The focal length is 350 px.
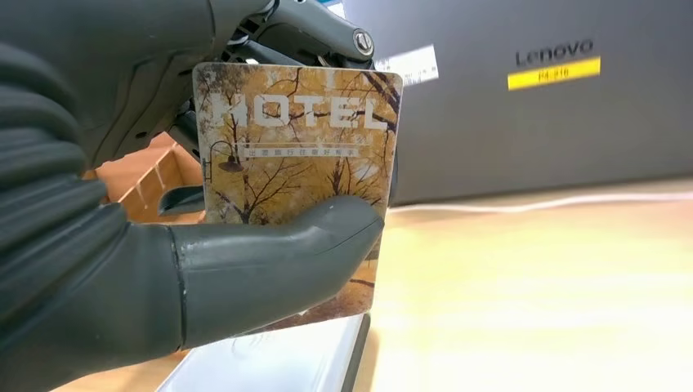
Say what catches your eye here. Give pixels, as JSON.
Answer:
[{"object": "reader", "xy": [279, 368]}, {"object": "room key card", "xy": [298, 175]}]

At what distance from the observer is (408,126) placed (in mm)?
320

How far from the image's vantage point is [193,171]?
293mm
